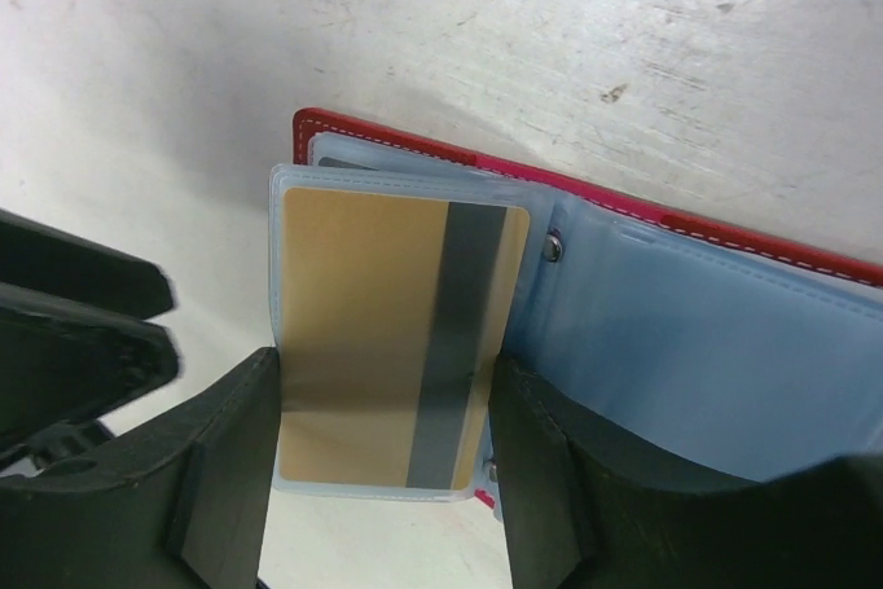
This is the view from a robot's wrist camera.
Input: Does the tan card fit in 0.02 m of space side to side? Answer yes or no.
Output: no
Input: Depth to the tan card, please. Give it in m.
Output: 0.135
